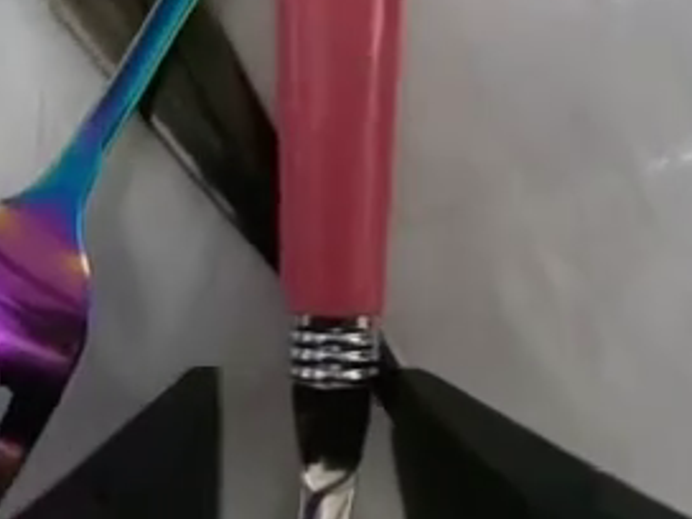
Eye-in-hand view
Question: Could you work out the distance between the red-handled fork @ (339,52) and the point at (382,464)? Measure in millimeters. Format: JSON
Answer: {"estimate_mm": 57}

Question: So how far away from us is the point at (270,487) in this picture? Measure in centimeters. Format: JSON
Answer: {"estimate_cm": 11.8}

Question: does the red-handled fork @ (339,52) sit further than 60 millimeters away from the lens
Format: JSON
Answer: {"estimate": true}

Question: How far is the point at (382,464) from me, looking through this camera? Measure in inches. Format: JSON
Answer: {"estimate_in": 4.7}

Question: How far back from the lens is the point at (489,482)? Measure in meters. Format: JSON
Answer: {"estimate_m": 0.077}

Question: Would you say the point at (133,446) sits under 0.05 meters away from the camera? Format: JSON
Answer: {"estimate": false}

